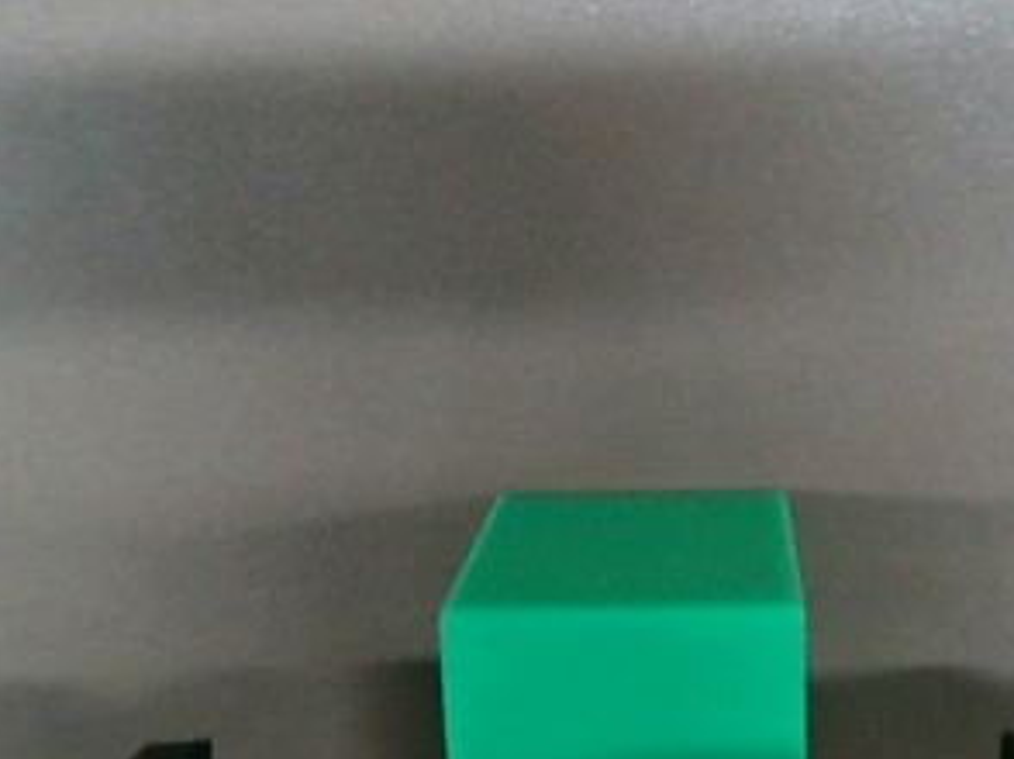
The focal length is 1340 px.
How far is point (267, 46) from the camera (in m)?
0.154
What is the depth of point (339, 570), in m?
0.165
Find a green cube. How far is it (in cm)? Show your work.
Location: (625, 629)
Edge pixels: (446, 715), (805, 715)
Span in pixels = 805 - 446 = 359 px
Physical span: about 3.5 cm
Distance from the camera = focal length * physical span / span in pixels = 1340 * 3.5 / 359 = 13.1 cm
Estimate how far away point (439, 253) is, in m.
0.158
